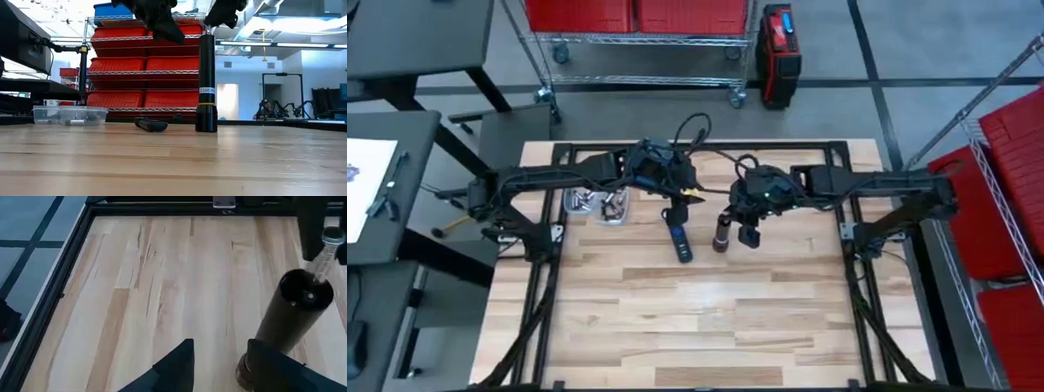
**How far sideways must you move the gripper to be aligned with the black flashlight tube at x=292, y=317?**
Right by 5.9 cm

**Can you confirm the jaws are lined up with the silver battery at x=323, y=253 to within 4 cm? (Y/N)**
N

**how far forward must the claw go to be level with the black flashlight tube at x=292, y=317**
About 6.4 cm

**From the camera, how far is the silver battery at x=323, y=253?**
About 14.6 cm

